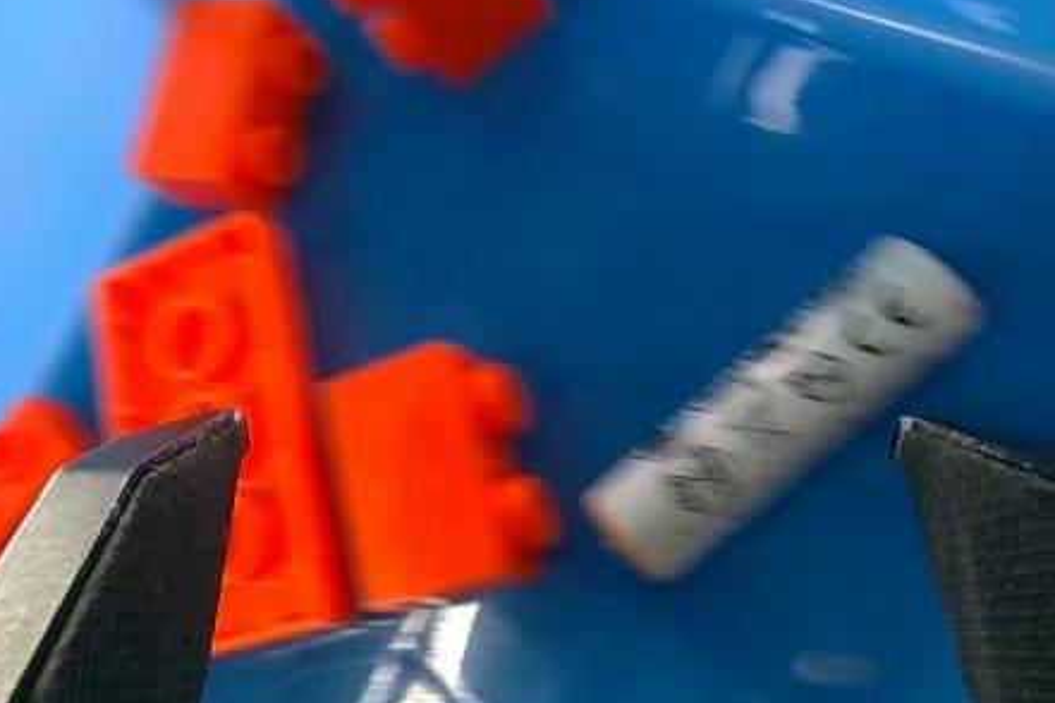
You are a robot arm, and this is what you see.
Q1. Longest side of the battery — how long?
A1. Around 0.050 m.

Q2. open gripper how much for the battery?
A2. Around 0.015 m.

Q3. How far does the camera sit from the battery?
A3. Around 0.109 m.

